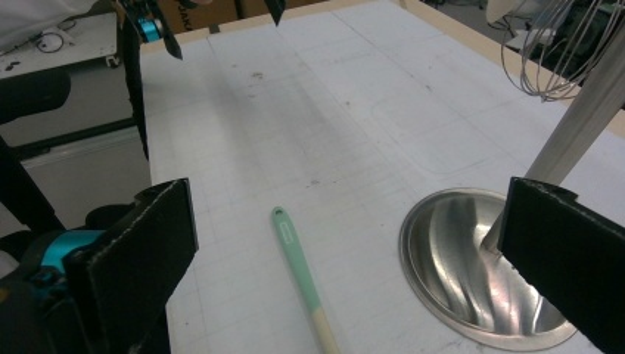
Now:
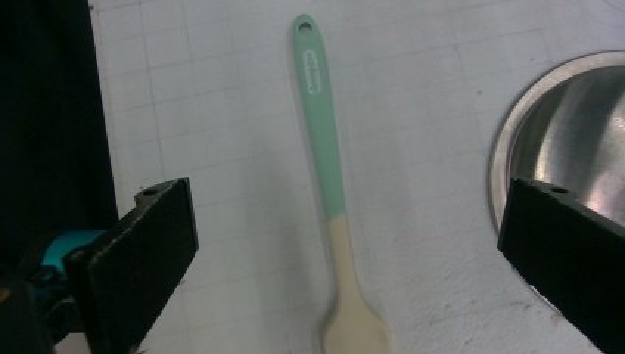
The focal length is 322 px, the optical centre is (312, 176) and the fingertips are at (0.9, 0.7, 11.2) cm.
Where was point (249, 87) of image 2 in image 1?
[251, 249]
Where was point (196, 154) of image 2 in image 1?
[222, 294]
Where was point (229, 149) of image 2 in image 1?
[242, 286]
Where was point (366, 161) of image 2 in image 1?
[327, 275]
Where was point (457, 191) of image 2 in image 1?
[386, 280]
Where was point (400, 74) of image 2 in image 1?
[335, 225]
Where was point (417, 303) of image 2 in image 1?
out of view
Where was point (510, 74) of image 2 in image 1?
[396, 212]
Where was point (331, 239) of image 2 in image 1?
[316, 327]
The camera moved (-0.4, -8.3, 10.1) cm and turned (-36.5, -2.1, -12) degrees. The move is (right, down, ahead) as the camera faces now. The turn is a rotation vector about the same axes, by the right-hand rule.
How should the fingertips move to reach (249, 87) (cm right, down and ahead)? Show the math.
In image 1: (251, 249)
Lens distortion: small
With the camera's turn undone = (251, 249) rotated by (36.5, 2.1, 12) degrees = (268, 21)
Parallax in y = 21 - 87 = -66 px
Pixels from centre = 21 - 176 = -155 px
Depth = (focal length * move down - pixels from centre * move ahead) / parallax = (322 * (-8.3) - (-155) * 10.1) / (-66) = (-2672.6 - (-1565.5)) / (-66) = -1107.1 / (-66) = 16.8 cm
Right of the camera = (x - centre x) * depth / focal length = (249 - 312) * 16.8 / 322 = -3.3 cm
Down from the camera = (y - centre y) * depth / focal length = (87 - 176) * 16.8 / 322 = -4.6 cm
From the fingertips = (right, down, depth) - fingertips = (-3.3, -4.6, 16.8) - (0.9, 0.7, 11.2) = (-4.2, -5.3, 5.6) cm
Between the fingers? no
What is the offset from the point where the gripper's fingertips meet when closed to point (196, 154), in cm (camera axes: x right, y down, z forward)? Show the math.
In image 1: (222, 294)
Lens distortion: small
With the camera's turn undone = (222, 294) rotated by (36.5, 2.1, 12) degrees = (235, 63)
Parallax in y = 63 - 154 = -91 px
Pixels from centre = 63 - 176 = -113 px
Depth = (focal length * move down - pixels from centre * move ahead) / parallax = (322 * (-8.3) - (-113) * 10.1) / (-91) = (-2672.6 - (-1141.3)) / (-91) = -1531.3 / (-91) = 16.8 cm
Right of the camera = (x - centre x) * depth / focal length = (196 - 312) * 16.8 / 322 = -6.1 cm
Down from the camera = (y - centre y) * depth / focal length = (154 - 176) * 16.8 / 322 = -1.1 cm
From the fingertips = (right, down, depth) - fingertips = (-6.1, -1.1, 16.8) - (0.9, 0.7, 11.2) = (-7.0, -1.8, 5.6) cm
Between the fingers? no
